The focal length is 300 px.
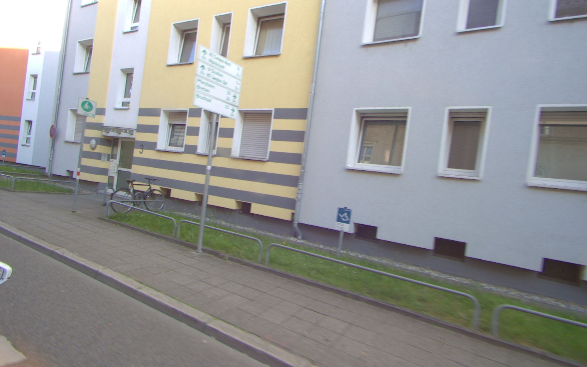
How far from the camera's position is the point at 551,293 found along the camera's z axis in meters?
5.17

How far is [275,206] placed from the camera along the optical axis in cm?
789

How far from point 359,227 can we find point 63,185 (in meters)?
13.0

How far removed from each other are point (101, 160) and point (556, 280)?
14.0 meters

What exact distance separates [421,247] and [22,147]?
942 inches

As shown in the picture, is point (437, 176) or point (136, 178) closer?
point (437, 176)

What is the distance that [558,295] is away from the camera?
512 cm

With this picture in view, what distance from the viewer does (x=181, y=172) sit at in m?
9.55

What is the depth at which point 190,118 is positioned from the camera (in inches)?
373

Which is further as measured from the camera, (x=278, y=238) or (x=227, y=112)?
(x=278, y=238)

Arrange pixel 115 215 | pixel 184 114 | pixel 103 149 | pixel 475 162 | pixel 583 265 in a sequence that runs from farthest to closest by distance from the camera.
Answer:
pixel 103 149, pixel 184 114, pixel 115 215, pixel 475 162, pixel 583 265

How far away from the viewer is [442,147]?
6023 mm

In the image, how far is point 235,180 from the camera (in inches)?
337

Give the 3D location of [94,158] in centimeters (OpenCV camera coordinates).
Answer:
(-779, -125, 1171)

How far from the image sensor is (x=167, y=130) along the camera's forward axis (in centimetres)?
1038

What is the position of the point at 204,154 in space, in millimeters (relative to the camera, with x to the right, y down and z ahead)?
(-2750, -1076, 9128)

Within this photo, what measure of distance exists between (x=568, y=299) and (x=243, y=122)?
8085mm

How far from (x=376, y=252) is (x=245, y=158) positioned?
13.6 ft

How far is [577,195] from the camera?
16.3 feet

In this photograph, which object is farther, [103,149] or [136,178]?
[103,149]

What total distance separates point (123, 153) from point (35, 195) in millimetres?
3276

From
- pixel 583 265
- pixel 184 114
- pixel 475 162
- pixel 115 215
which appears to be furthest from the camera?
pixel 184 114

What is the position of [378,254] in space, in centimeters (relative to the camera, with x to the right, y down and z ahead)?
(183, 133, 663)
